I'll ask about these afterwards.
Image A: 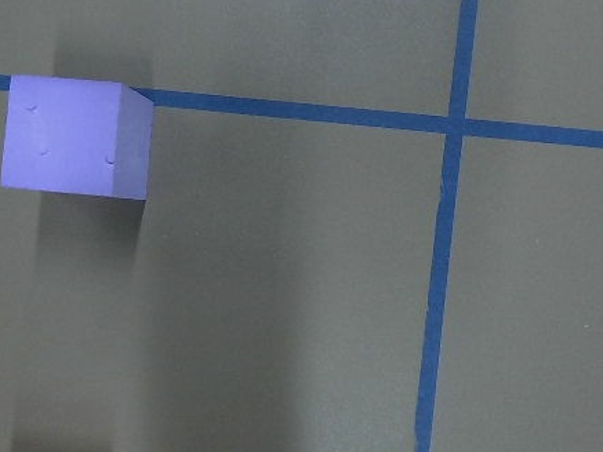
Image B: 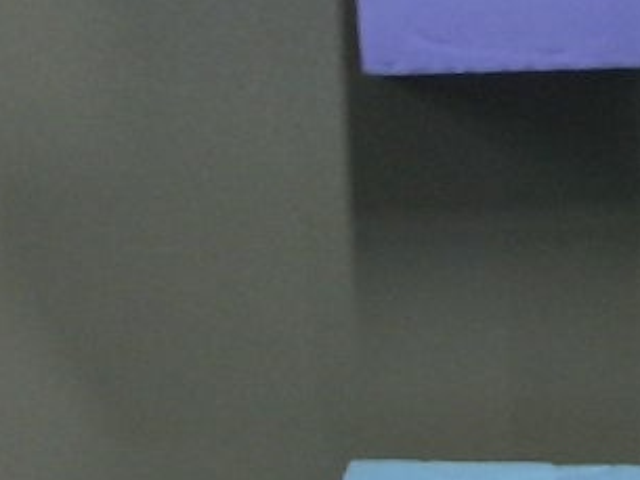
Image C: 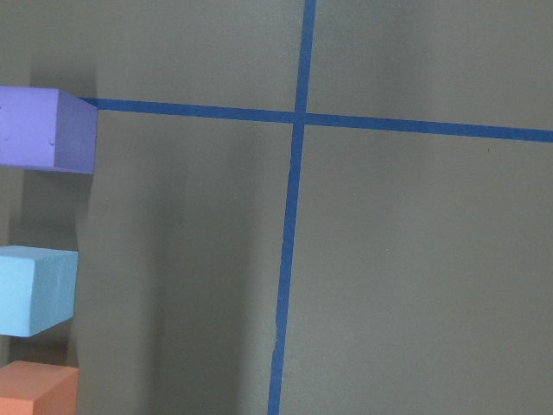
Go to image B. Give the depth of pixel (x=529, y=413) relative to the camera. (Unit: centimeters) 19.6 cm
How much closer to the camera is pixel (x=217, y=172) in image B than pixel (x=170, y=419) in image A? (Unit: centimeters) 19.6 cm
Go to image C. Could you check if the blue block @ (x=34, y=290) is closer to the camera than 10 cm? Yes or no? No
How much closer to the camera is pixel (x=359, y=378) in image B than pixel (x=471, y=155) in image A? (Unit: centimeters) 18.4 cm
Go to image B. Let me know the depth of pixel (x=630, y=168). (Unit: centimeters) 18.7 cm
